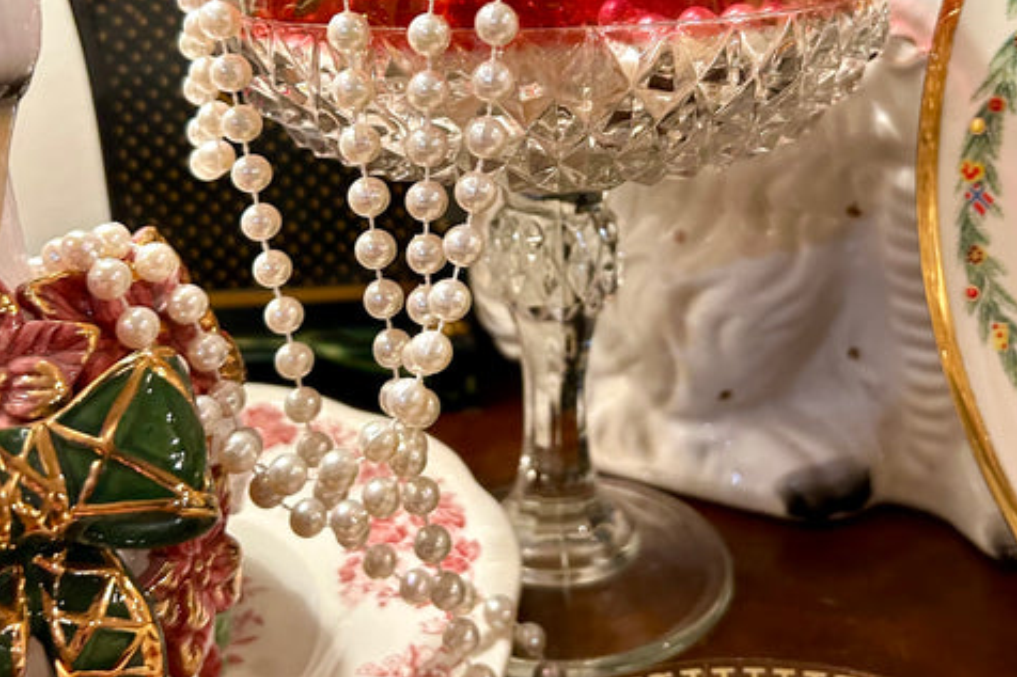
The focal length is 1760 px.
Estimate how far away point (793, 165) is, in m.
0.42
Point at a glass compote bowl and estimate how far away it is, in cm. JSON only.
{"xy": [588, 127], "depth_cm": 32.8}
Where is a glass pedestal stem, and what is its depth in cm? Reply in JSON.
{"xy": [558, 498], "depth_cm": 41.6}
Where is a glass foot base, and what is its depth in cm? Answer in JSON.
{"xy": [635, 594], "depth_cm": 39.6}
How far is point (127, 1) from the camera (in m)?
0.45
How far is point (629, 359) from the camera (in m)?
0.45
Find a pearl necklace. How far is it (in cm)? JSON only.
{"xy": [360, 146], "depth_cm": 32.0}
